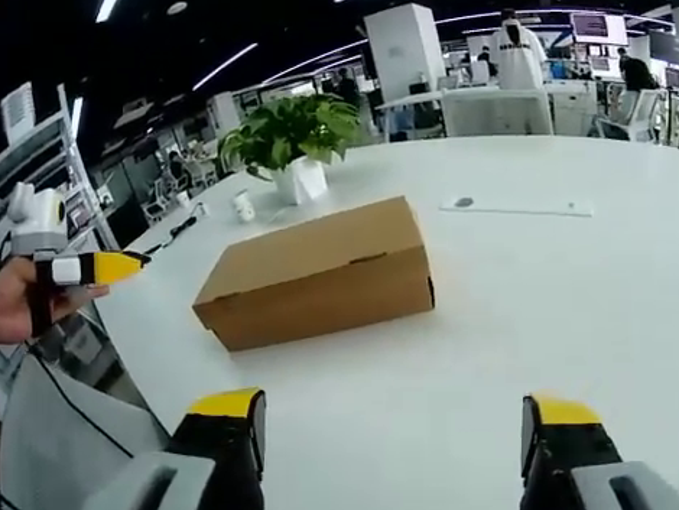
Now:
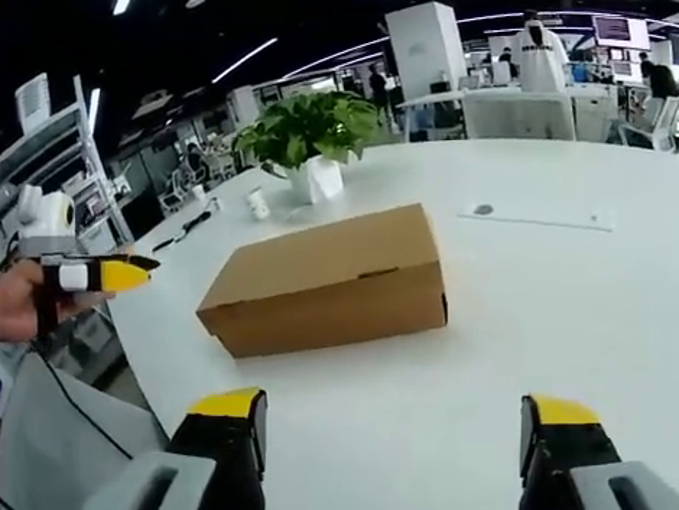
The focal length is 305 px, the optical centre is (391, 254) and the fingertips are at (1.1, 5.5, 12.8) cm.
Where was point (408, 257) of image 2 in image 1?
[395, 244]
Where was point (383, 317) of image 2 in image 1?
[372, 303]
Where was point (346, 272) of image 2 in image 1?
[336, 260]
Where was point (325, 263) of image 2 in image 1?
[316, 253]
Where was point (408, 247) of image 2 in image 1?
[393, 235]
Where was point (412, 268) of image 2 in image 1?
[399, 252]
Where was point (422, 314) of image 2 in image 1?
[409, 299]
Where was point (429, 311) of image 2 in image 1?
[416, 295]
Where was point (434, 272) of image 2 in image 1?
[419, 256]
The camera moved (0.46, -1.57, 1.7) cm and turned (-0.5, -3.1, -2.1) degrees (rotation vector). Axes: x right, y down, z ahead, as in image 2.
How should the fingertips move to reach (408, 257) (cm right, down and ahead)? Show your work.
Match in image 1: (395, 244)
Lens distortion: small
Without the rotation = (395, 244) rotated by (0.5, 3.1, 2.1) degrees = (412, 242)
Shift in y = 242 - 257 = -15 px
Pixels from centre = 242 - 254 = -12 px
Depth = (focal length * move down - pixels from centre * move ahead) / shift = (305 * (-1.57) - (-12) * 1.7) / (-15) = (-478.85 - (-20.4)) / (-15) = -458.45 / (-15) = 30.6 cm
Right of the camera = (x - centre x) * depth / focal length = (408 - 391) * 30.6 / 305 = 1.7 cm
Down from the camera = (y - centre y) * depth / focal length = (257 - 254) * 30.6 / 305 = 0.3 cm
Offset = (right, down, depth) - fingertips = (1.7, 0.3, 30.6) - (1.1, 5.5, 12.8) = (0.6, -5.2, 17.8) cm
Between the fingers? no
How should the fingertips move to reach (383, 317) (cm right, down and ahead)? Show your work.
Match in image 1: (372, 303)
Lens distortion: small
Without the rotation = (372, 303) rotated by (0.5, 3.1, 2.1) degrees = (387, 300)
Shift in y = 300 - 317 = -17 px
Pixels from centre = 300 - 254 = 46 px
Depth = (focal length * move down - pixels from centre * move ahead) / shift = (305 * (-1.57) - 46 * 1.7) / (-17) = (-478.85 - 78.2) / (-17) = -557.05 / (-17) = 32.8 cm
Right of the camera = (x - centre x) * depth / focal length = (383 - 391) * 32.8 / 305 = -0.9 cm
Down from the camera = (y - centre y) * depth / focal length = (317 - 254) * 32.8 / 305 = 6.8 cm
Offset = (right, down, depth) - fingertips = (-0.9, 6.8, 32.8) - (1.1, 5.5, 12.8) = (-2.0, 1.3, 20.0) cm
Between the fingers? no
